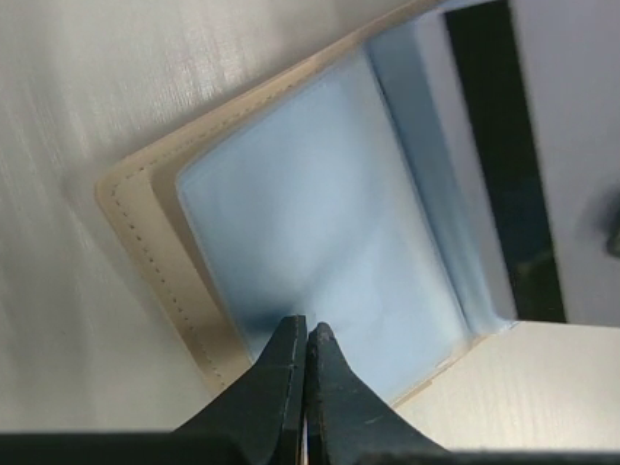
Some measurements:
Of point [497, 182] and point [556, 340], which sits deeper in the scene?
Point [556, 340] lies farther out.
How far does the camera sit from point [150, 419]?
The camera is 5.5 inches from point [150, 419].
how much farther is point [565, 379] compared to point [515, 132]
Around 3.5 inches deeper.
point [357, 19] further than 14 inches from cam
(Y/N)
N.
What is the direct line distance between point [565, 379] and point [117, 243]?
About 6.5 inches, straight-line.
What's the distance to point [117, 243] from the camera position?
It's roughly 5.1 inches from the lens.
